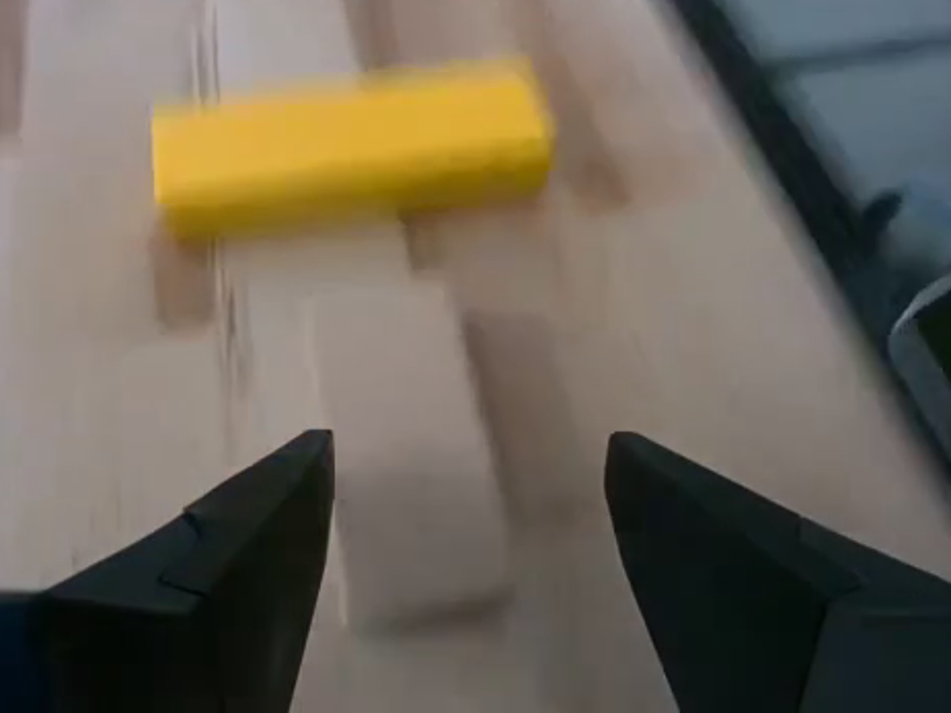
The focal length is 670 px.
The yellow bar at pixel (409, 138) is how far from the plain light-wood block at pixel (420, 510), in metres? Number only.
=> 0.086
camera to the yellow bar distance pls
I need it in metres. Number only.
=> 0.154
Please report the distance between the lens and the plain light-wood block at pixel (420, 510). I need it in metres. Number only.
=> 0.114
